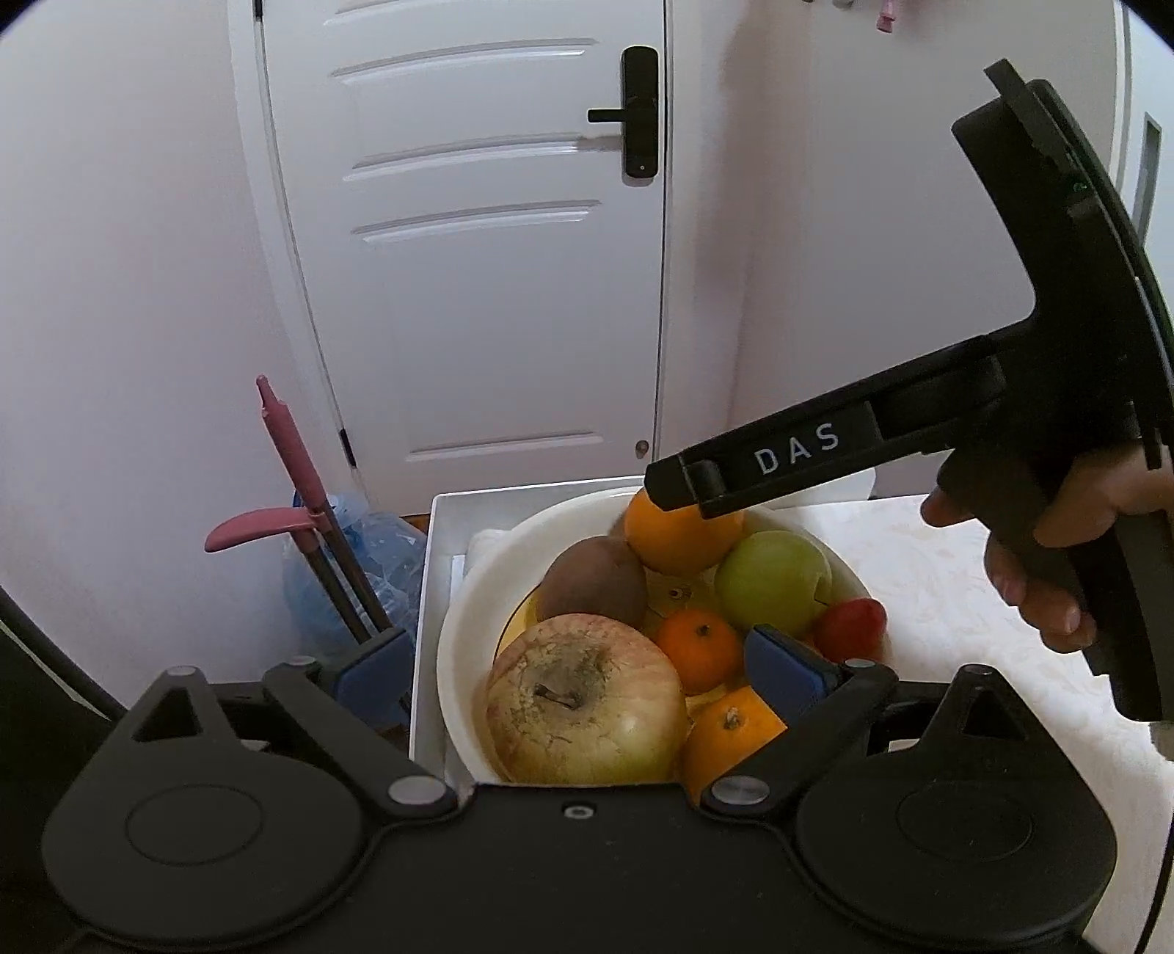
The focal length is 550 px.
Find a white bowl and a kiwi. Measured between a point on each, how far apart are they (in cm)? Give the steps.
White bowl: at (511, 571), depth ~ 26.4 cm
Kiwi: at (596, 577), depth ~ 24.0 cm
Offset in the image plane ~ 4.1 cm
Depth offset = 26.4 - 24.0 = 2.4 cm
Total distance = sqrt(offset in the image plane**2 + depth offset**2) = sqrt(4.1**2 + 2.4**2) = 4.8 cm
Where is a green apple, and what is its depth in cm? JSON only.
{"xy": [776, 577], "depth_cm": 22.6}
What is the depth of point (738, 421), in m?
1.290
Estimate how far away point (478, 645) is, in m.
0.237
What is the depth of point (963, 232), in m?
0.450
